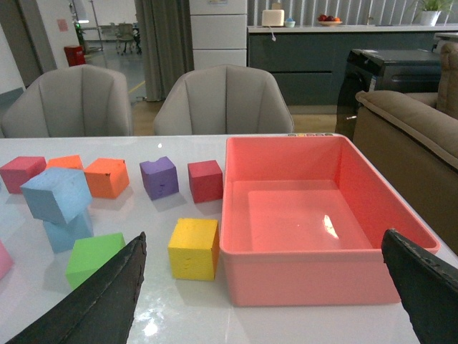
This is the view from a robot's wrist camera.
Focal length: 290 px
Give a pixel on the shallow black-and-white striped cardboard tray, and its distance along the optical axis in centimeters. Not in the image.
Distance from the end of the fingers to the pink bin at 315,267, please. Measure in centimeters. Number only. 24.8
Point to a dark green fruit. No dark green fruit visible.
